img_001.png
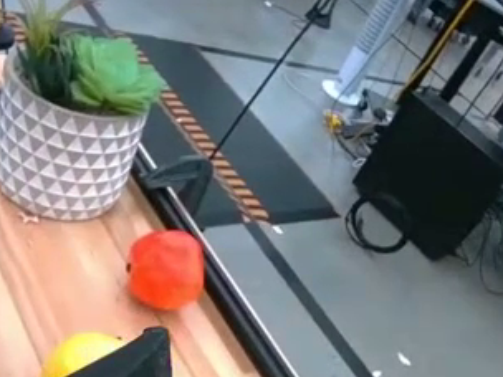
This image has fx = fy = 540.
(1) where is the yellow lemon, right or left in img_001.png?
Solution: left
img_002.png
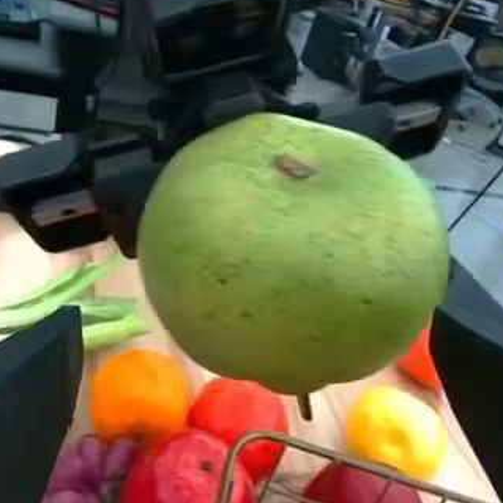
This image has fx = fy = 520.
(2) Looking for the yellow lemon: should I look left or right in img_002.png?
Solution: right
